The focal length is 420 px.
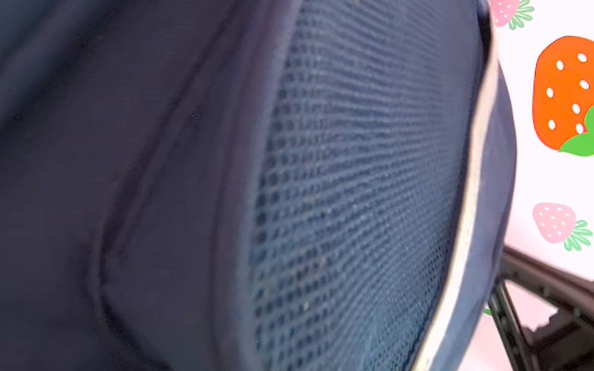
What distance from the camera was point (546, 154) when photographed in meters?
0.685

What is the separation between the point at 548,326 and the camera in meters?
0.224

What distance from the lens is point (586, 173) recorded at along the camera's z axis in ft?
2.138

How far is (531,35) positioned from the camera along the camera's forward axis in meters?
0.700

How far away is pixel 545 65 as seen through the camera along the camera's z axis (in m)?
0.686

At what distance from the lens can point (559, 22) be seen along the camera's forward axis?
2.209ft

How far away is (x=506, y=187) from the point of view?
0.697 ft

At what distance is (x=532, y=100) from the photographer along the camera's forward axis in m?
0.698

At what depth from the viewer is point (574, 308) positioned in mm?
205
